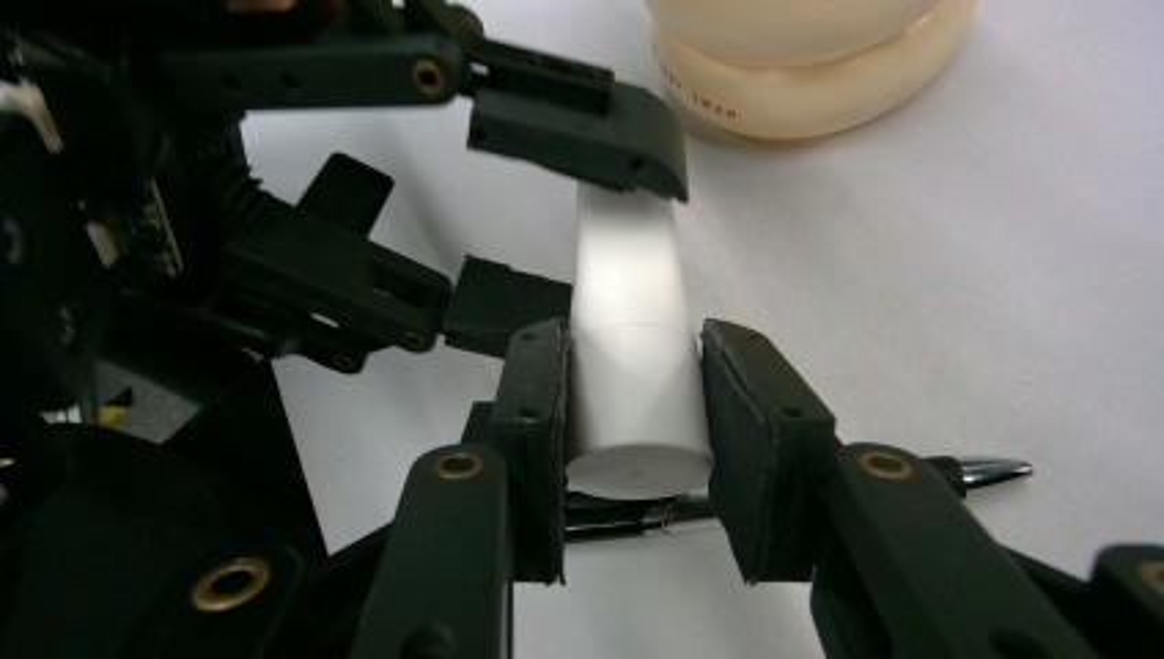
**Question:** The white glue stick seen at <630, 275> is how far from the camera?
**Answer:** approximately 9 centimeters

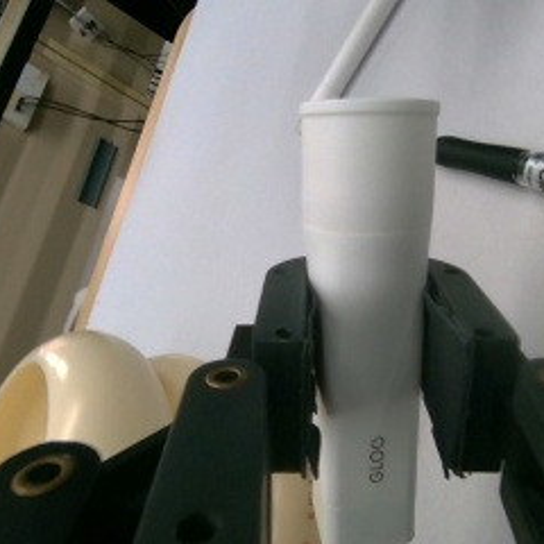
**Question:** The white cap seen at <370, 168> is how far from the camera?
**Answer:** approximately 8 centimeters

